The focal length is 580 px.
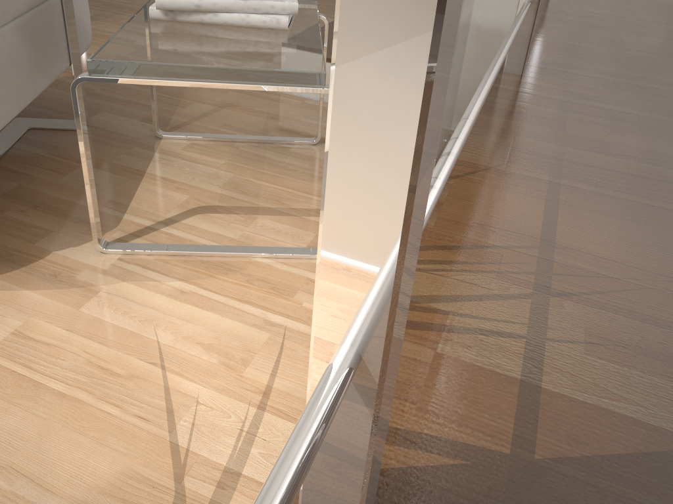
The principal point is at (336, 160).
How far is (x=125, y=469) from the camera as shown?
2.46 feet

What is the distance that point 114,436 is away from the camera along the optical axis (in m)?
0.79

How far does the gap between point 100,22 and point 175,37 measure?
1684 millimetres

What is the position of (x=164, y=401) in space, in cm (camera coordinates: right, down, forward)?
(-25, 36, 85)

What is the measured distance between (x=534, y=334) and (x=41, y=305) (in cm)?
90

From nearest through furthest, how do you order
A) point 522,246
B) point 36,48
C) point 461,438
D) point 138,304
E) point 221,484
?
point 461,438 < point 522,246 < point 221,484 < point 138,304 < point 36,48

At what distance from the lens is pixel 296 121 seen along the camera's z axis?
1776mm

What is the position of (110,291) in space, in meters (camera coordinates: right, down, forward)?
(-0.41, 0.24, 1.04)

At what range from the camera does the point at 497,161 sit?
24.3 inches

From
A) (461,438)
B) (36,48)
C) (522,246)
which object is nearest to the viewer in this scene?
(461,438)

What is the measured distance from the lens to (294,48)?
3.60ft

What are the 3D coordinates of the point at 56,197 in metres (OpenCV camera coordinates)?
(-0.63, 0.08, 1.30)

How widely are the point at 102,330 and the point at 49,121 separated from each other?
884 mm

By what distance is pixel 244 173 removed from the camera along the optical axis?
1462 millimetres

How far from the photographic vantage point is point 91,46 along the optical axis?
2.26m

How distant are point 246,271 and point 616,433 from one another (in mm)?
868

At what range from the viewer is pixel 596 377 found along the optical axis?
359 mm

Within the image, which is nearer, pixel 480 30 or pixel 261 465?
pixel 261 465

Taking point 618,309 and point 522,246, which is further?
point 522,246

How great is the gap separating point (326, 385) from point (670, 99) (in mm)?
832

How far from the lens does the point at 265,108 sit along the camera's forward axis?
6.05 feet

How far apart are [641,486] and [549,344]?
0.10 meters

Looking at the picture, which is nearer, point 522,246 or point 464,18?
point 522,246
